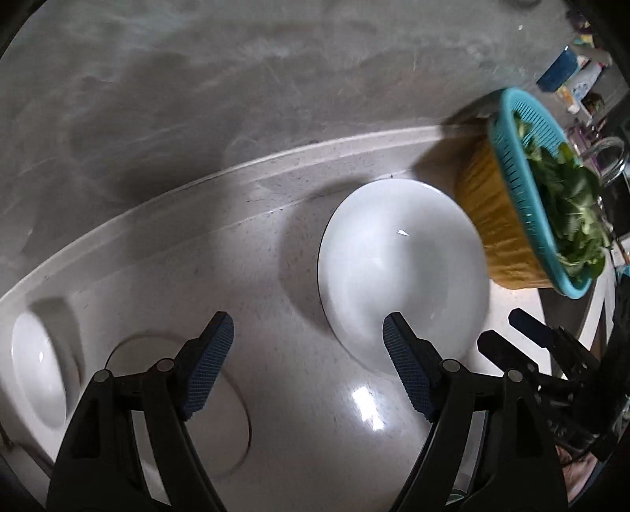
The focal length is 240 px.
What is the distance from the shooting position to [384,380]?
0.718 feet

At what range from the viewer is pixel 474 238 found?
0.212m

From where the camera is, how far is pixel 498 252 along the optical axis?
0.760ft

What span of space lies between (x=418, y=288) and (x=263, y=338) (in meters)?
0.172

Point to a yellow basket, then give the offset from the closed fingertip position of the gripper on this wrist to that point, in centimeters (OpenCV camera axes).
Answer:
[508,221], offset (22.1, -6.9, 7.1)

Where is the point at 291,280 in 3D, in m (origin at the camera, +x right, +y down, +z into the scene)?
(-0.016, 0.027, 0.240)

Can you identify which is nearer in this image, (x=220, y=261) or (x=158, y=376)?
(x=158, y=376)

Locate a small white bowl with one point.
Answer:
(39, 374)

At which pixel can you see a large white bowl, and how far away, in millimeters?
(402, 276), 254 millimeters

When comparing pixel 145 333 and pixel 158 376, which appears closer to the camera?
pixel 158 376

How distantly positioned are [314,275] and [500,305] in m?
0.279

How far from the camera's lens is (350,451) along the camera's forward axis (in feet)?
0.636

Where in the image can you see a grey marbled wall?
(236, 99)

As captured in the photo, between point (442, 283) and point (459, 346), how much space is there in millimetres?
74

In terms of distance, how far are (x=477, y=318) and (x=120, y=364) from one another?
369mm

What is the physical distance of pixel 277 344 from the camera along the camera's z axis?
0.220m

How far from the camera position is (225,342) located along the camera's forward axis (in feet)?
0.336

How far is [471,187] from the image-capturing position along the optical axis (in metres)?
0.256

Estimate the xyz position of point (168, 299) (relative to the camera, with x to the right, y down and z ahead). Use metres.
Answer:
(-0.140, 0.048, 0.215)

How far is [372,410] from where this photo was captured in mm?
210
